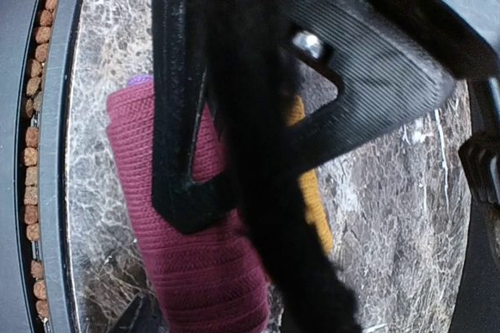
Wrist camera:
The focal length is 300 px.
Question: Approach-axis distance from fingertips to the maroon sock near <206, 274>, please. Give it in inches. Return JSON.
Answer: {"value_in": 0.5}

